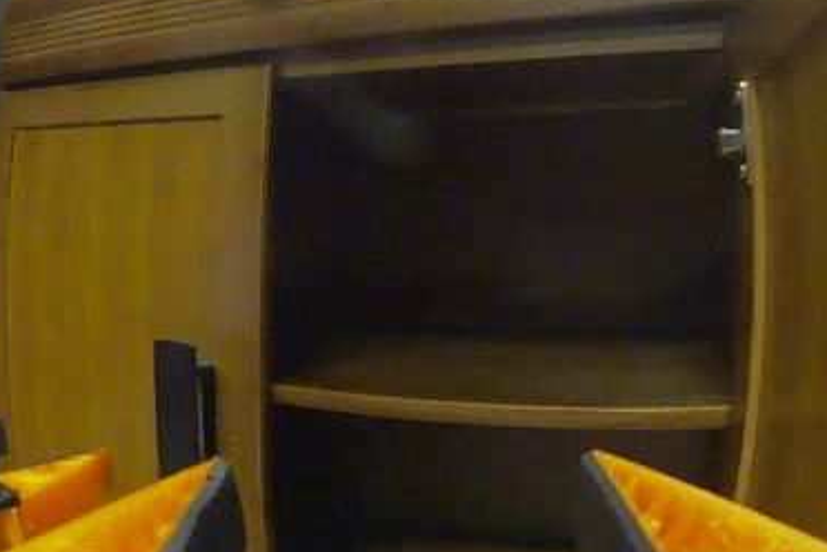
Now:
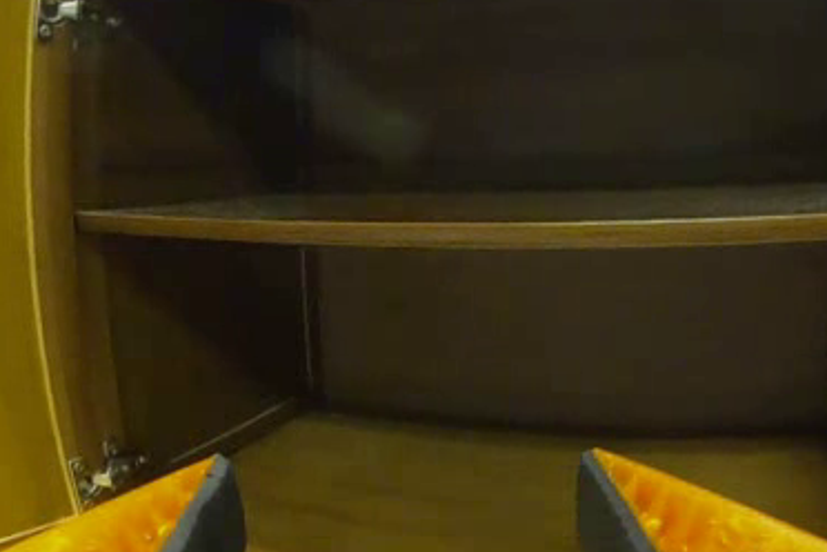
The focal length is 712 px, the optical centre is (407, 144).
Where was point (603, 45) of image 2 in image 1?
[489, 200]
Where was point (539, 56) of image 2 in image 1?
[430, 208]
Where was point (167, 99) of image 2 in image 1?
hidden
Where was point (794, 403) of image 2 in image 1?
hidden
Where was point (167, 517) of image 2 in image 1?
on the gripper
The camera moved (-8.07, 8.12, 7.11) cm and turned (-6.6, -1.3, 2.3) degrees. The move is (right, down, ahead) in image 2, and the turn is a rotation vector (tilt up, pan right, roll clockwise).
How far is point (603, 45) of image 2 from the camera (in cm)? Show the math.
Match in image 1: (489, 200)
Lens distortion: too large to triangulate
Estimated depth ≈ 62.4 cm
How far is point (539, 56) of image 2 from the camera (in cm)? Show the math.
Match in image 1: (430, 208)
Lens distortion: too large to triangulate
Estimated depth ≈ 64.5 cm
